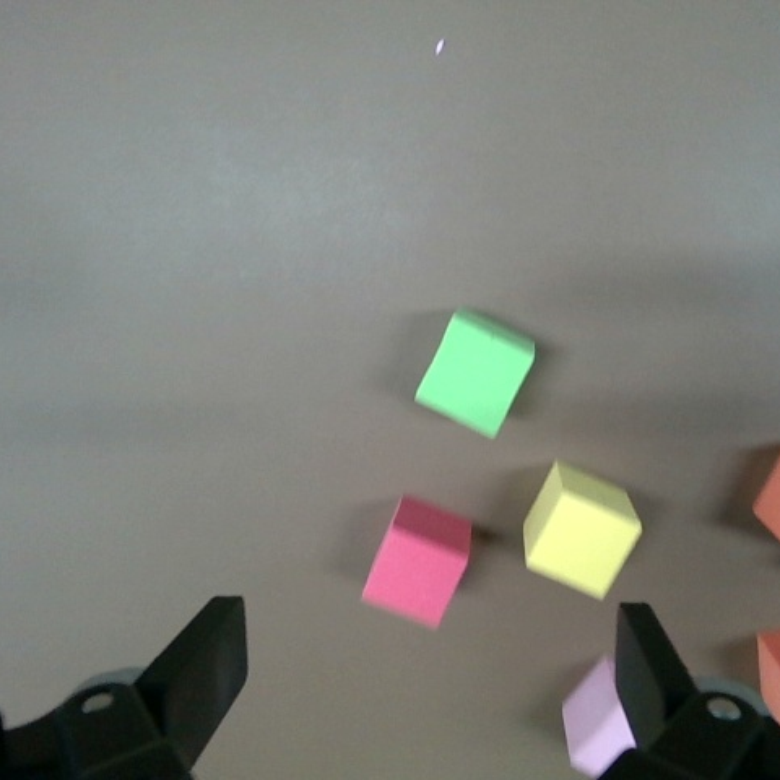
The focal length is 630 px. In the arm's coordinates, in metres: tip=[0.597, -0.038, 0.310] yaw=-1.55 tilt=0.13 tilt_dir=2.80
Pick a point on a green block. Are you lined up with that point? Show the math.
Green block: pixel (478, 369)
Going straight down, the gripper lands at: (472, 412)
Gap right in the image ≈ 0.004 m
Gap up in the image ≈ 0.029 m
Image right, in the arm's axes = (cos(yaw), sin(yaw)) = (cos(-1.55), sin(-1.55)) = (0.021, -1.000)
Image up, in the arm's axes = (-sin(yaw), cos(yaw)) = (1.000, 0.021)
Move = gap right × image right + gap up × image up = 0.004 × (0.021, -1.000) + 0.029 × (1.000, 0.021) = (0.029, -0.003) m
New position = tip + move = (0.597, -0.038) + (0.029, -0.003) = (0.626, -0.041) m
Distance to move = √(0.029² + (-0.003)²) = 0.029 m
Lined up (within 0.02 m)? 0.029 ≥ 0.02, so no
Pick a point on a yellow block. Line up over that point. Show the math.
Yellow block: pixel (584, 528)
Going straight down, the gripper lands at: (472, 412)
Gap right in the image ≈ 0.073 m
Gap up in the image ≈ -0.082 m
Image right, in the arm's axes = (cos(yaw), sin(yaw)) = (cos(-1.55), sin(-1.55)) = (0.021, -1.000)
Image up, in the arm's axes = (-sin(yaw), cos(yaw)) = (1.000, 0.021)
Move = gap right × image right + gap up × image up = 0.073 × (0.021, -1.000) + (-0.082) × (1.000, 0.021) = (-0.080, -0.075) m
New position = tip + move = (0.597, -0.038) + (-0.080, -0.075) = (0.517, -0.113) m
Distance to move = √((-0.080)² + (-0.075)²) = 0.110 m
Lined up before the move (within 0.02 m)? 0.110 ≥ 0.02, so no
